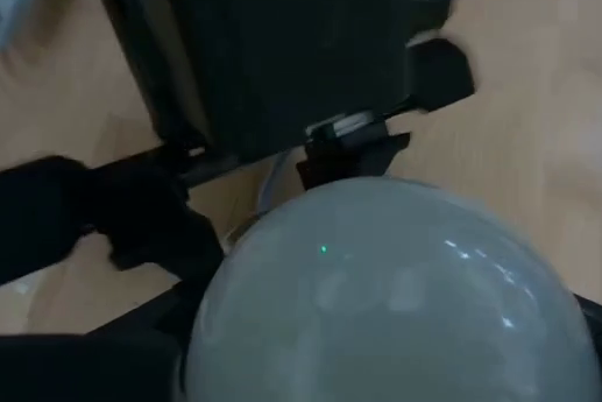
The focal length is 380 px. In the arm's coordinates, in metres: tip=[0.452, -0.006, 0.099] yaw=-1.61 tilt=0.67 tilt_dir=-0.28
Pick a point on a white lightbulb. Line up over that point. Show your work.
White lightbulb: pixel (387, 297)
Spot straight below the gripper: (355, 258)
Gap right in the image ≈ -0.010 m (measured in the arm's xy plane; from this camera angle, the point appears right of the landing spot)
Gap up in the image ≈ -0.011 m
Image right, in the arm's axes = (cos(yaw), sin(yaw)) = (cos(-1.61), sin(-1.61)) = (-0.039, -0.999)
Image up, in the arm's axes = (-sin(yaw), cos(yaw)) = (0.999, -0.039)
Move = gap right × image right + gap up × image up = -0.010 × (-0.039, -0.999) + (-0.011) × (0.999, -0.039) = (-0.011, 0.010) m
New position = tip + move = (0.452, -0.006) + (-0.011, 0.010) = (0.441, 0.004) m
Distance to move = √((-0.011)² + 0.010²) = 0.015 m
Lined up already (within 0.02 m)? 0.015 < 0.02, so yes
